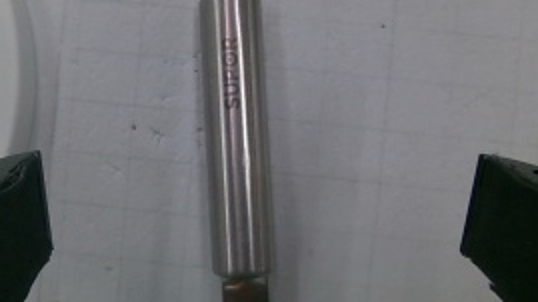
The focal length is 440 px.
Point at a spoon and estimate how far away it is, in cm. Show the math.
Position in the image: (235, 133)
Edge pixels: (208, 164), (266, 161)
Size in pixels = √((266 − 208)² + (164 − 161)²) = 58 px
True size ≈ 2.0 cm
Depth = focal length × true size ÷ size in pixels = 440 × 2.0 ÷ 58 = 15.2 cm
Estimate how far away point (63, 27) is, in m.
0.17
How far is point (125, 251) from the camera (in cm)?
16.6
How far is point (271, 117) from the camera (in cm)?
16.5
